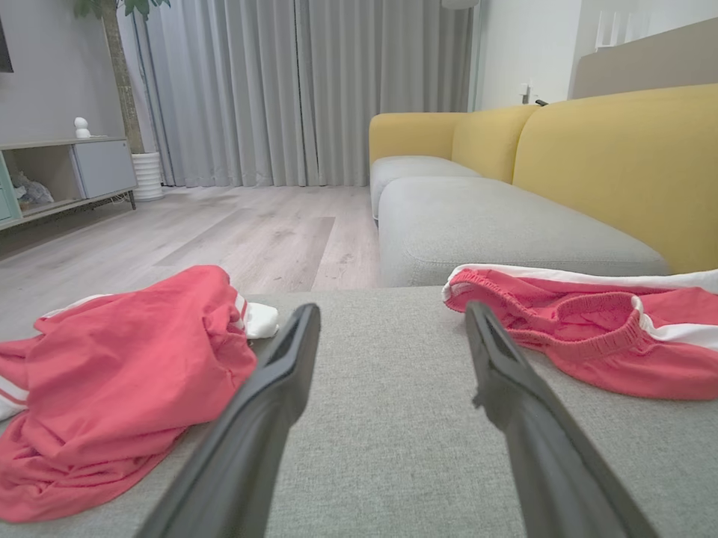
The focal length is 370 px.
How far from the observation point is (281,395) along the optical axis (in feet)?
0.240

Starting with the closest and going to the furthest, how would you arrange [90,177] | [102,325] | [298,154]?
[102,325] < [90,177] < [298,154]

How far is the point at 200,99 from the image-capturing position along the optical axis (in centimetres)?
348.4

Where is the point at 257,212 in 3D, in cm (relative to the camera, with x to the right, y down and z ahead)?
(-69.3, -38.6, 262.5)

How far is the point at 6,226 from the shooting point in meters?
1.743

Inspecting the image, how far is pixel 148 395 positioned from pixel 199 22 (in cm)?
396.2

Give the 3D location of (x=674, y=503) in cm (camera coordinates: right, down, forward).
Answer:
(17.9, 13.3, 18.0)

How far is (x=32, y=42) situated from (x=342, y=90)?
7.125ft

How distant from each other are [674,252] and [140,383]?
951 mm

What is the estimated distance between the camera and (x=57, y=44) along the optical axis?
2.482 m

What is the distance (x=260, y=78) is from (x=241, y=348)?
146.17 inches

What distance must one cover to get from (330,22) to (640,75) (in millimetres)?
2810

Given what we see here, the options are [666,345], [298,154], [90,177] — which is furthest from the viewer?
[298,154]

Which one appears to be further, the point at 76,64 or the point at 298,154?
the point at 298,154

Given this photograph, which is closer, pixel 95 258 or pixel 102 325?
pixel 102 325

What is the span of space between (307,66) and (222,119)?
3.038 feet

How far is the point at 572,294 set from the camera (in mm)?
335

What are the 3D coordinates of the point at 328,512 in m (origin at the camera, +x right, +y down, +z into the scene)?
(-0.016, 0.131, 0.190)

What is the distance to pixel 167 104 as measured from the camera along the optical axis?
11.456ft

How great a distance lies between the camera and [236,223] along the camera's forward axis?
234.2 centimetres

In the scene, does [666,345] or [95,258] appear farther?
[95,258]

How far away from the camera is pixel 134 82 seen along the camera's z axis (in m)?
3.276

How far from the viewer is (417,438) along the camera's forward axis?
229 mm
